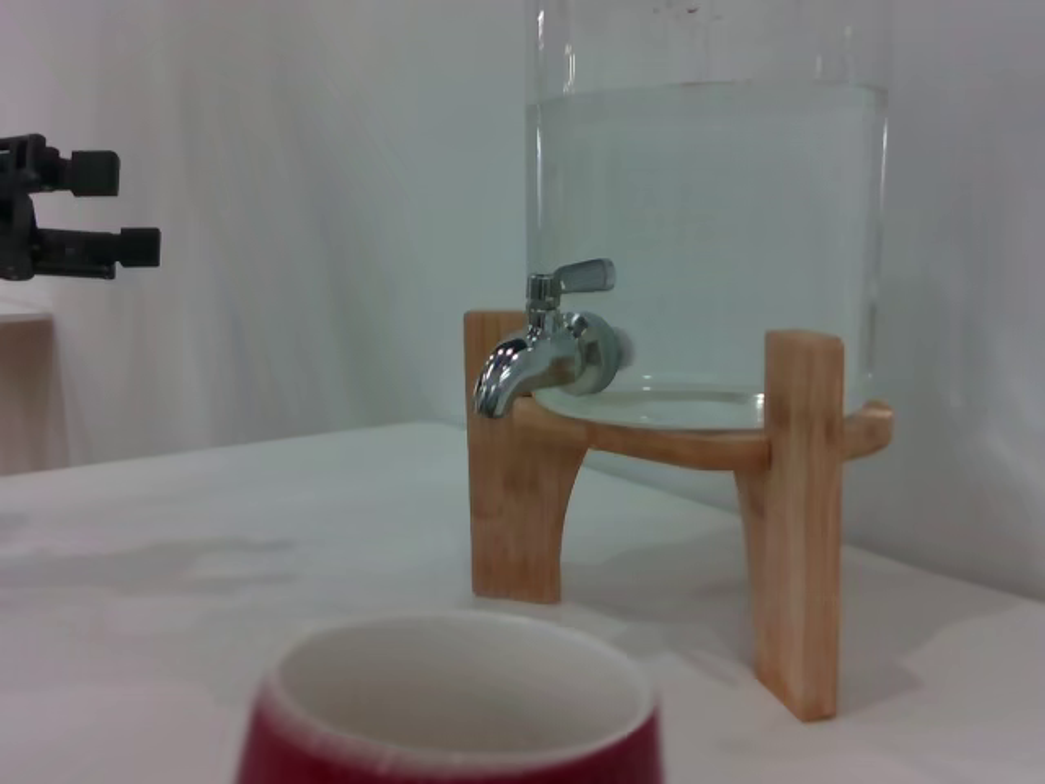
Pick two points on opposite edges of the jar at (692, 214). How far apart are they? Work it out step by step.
Actual size: about 14.4 cm
Opposite edges: (529, 214), (880, 214)
Size in pixels = 880 - 529 = 351 px
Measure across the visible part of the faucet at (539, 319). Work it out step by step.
Actual size: about 4.4 cm
Opposite edges: (529, 279), (556, 386)
Size in pixels = sqrt((556 - 529)^2 + (386 - 279)^2) = 110 px
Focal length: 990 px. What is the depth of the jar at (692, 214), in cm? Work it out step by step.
Depth = focal length * actual size / size in pixels = 990 * 14.4 / 351 = 40.6 cm
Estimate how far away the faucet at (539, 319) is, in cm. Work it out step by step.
Depth = focal length * actual size / size in pixels = 990 * 4.4 / 110 = 39.6 cm
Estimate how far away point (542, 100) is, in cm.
41.0
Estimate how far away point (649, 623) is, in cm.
47.4
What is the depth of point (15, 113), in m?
2.27
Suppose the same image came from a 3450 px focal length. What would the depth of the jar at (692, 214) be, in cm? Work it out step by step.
Depth = focal length * actual size / size in pixels = 3450 * 14.4 / 351 = 141.5 cm
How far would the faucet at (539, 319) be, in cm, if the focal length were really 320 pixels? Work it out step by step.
Depth = focal length * actual size / size in pixels = 320 * 4.4 / 110 = 12.8 cm
